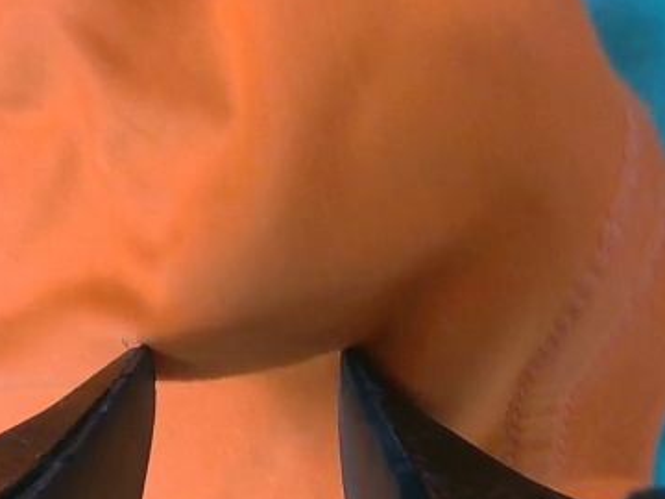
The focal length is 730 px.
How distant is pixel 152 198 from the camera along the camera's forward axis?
0.142 meters

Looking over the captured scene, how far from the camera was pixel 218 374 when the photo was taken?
159 millimetres

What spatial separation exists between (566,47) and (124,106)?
7.6 centimetres

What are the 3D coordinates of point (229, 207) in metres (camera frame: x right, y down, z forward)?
(-0.019, -0.008, 0.132)

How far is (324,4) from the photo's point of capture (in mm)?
111

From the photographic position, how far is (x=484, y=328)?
0.427 feet

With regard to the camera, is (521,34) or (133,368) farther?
(133,368)

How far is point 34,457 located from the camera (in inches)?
3.34

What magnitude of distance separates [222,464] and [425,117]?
0.104m

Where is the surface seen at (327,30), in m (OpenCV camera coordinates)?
(-0.001, -0.034, 0.113)

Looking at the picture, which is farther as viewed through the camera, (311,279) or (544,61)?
(311,279)

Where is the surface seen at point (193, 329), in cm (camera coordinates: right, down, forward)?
(-2.9, 1.7, 14.9)

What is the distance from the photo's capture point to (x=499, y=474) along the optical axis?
3.34 inches

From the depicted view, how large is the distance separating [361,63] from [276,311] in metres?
0.050

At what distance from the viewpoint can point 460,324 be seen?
0.432 ft

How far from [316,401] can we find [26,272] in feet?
0.246

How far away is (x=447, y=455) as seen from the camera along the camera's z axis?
90 mm

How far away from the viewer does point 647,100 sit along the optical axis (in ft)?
0.357

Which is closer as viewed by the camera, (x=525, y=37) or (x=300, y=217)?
(x=525, y=37)

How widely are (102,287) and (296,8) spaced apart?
0.256 feet
